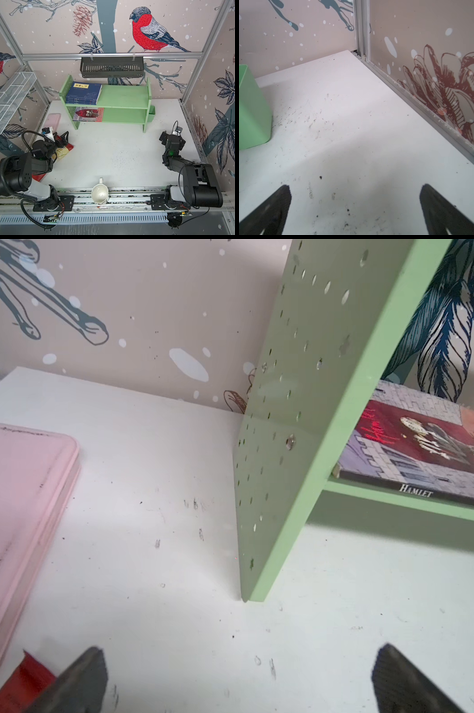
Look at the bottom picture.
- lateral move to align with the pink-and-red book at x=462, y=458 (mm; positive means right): 156
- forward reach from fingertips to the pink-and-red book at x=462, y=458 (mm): 133
